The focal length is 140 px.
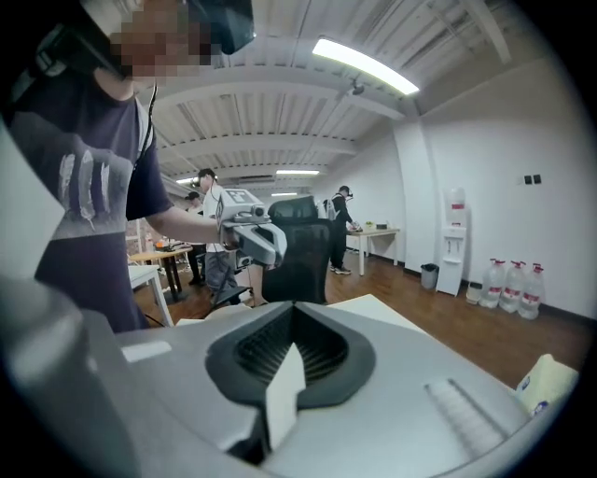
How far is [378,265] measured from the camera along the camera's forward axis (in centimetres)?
250.6

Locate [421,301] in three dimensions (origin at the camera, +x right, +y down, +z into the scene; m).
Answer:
(1.428, 0.739, 1.230)

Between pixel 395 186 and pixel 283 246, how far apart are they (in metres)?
2.830

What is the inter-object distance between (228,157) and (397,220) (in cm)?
426.5

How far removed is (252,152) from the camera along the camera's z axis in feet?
10.580

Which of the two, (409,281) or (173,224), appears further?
(409,281)

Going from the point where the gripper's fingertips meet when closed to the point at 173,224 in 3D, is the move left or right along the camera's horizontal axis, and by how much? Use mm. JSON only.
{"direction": "left", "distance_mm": 318}

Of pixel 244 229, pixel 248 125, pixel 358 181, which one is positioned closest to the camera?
pixel 244 229

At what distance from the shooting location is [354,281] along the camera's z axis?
6.640ft

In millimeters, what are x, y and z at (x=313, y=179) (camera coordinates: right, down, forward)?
(604, -2120, 4950)

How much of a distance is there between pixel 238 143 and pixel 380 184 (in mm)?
3038

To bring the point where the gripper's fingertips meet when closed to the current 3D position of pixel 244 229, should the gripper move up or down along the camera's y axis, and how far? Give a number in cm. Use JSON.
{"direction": "up", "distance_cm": 6.7}

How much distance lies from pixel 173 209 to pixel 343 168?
4.131m

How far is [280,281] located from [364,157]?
10.898ft

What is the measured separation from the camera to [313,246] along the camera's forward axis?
2.386ft

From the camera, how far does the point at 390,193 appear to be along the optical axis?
2323 mm

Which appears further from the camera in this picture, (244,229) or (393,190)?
(393,190)

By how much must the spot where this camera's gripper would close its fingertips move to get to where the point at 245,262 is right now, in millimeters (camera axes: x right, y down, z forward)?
(-101, 1, 175)

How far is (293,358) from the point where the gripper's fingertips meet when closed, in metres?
0.205

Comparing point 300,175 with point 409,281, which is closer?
point 409,281

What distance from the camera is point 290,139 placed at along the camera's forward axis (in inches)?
104.29

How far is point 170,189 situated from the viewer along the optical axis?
346.4 cm

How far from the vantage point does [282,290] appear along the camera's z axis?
76.9 centimetres

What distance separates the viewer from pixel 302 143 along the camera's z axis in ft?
8.857

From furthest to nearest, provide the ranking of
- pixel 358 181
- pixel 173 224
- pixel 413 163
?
pixel 358 181, pixel 413 163, pixel 173 224

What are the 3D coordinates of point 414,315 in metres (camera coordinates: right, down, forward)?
(1.180, 0.786, 1.065)

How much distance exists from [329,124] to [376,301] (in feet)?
10.250
